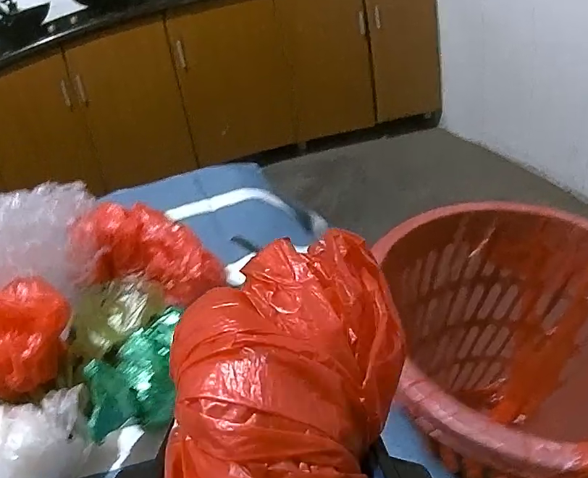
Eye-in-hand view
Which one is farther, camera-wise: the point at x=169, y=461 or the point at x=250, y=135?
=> The point at x=250, y=135
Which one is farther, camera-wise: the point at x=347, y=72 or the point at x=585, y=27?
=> The point at x=347, y=72
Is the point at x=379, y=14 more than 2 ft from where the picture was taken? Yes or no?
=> Yes
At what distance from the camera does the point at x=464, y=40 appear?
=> About 5.5 ft
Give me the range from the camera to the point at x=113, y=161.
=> About 5.2 ft
